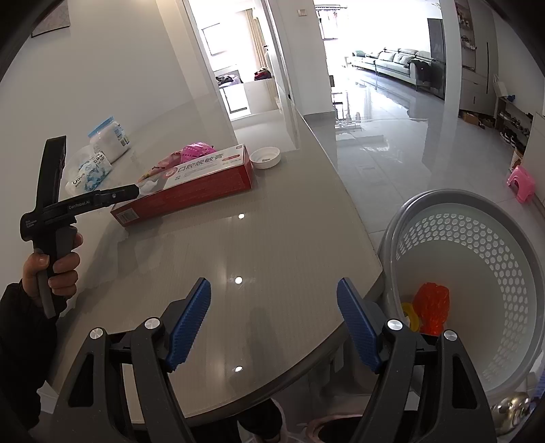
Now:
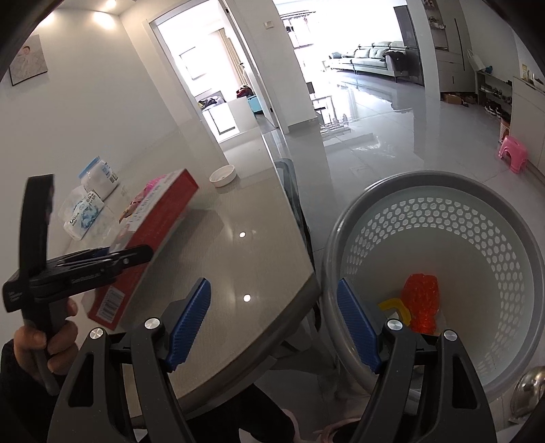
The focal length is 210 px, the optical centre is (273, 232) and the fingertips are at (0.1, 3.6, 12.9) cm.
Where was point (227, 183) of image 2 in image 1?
[270, 166]
